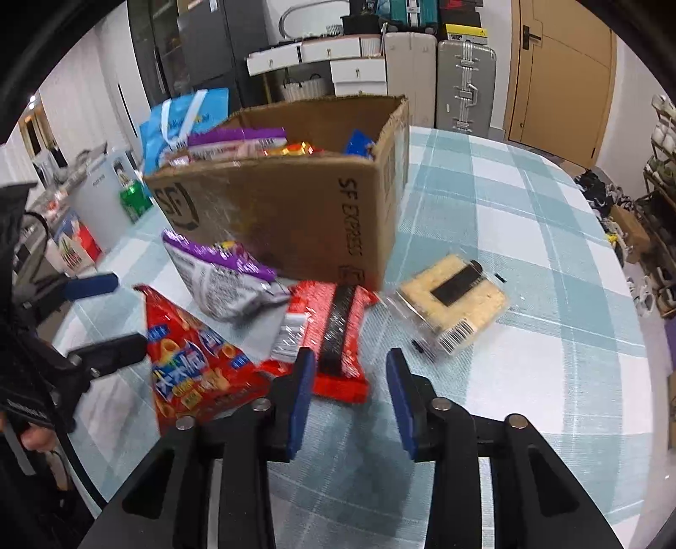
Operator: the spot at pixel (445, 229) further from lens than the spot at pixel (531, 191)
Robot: nope
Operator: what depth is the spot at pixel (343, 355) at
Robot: around 131 mm
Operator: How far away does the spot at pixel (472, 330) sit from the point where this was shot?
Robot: around 145 mm
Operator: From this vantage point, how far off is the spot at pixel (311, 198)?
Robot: around 126 mm
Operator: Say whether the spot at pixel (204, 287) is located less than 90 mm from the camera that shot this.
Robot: nope
